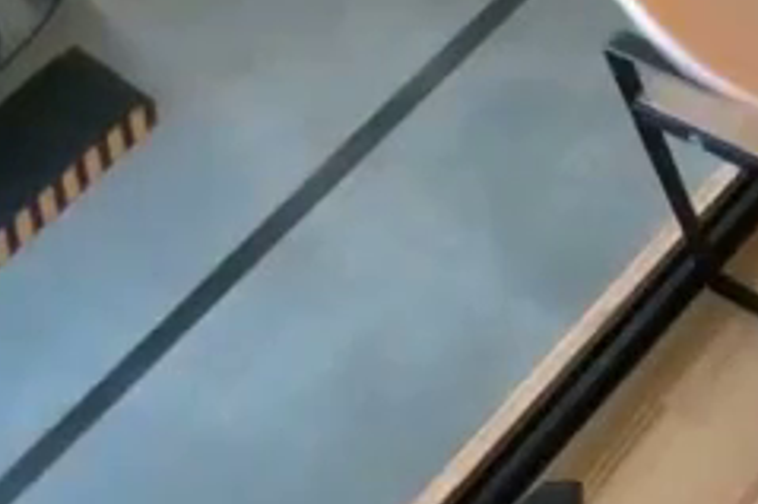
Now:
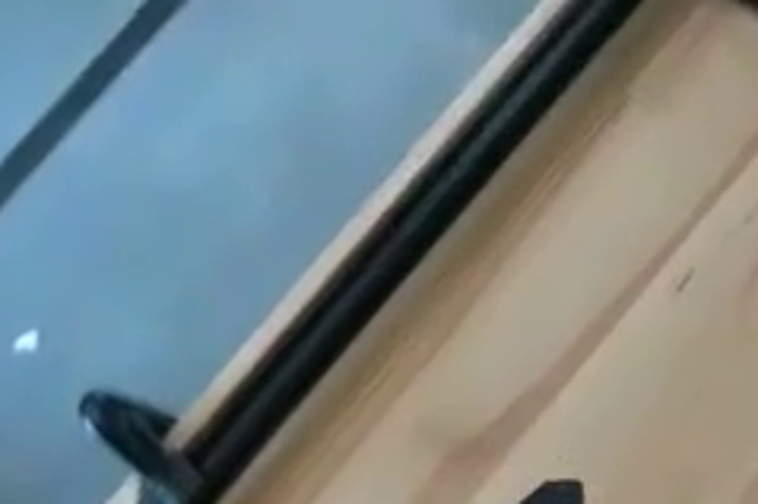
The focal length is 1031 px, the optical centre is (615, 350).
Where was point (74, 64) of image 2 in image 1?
[145, 323]
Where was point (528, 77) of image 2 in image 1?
[572, 387]
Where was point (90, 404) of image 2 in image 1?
out of view
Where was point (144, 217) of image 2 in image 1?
[195, 468]
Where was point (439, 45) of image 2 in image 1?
[487, 310]
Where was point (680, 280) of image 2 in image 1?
out of view
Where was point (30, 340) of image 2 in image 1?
out of view
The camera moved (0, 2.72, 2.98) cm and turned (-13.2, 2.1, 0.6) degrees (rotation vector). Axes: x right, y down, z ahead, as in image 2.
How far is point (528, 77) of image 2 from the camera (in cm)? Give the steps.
Match in image 1: (572, 387)
Lens distortion: small
Corrected for the turn = (572, 387) rotated by (13.2, -2.1, -0.6) degrees = (532, 147)
Disparity in y = 147 - 77 = 70 px
Pixels from centre = 147 - 350 = -203 px
Depth = (focal length · move down - pixels from centre · move ahead) / disparity = (1031 · 2.72 - (-203) · 2.98) / 70 = (2804.32 - (-604.94)) / 70 = 3409.26 / 70 = 48.7 cm
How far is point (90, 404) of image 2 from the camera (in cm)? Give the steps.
Match in image 1: out of view, so can't triangulate
Depth ≈ 45.3 cm
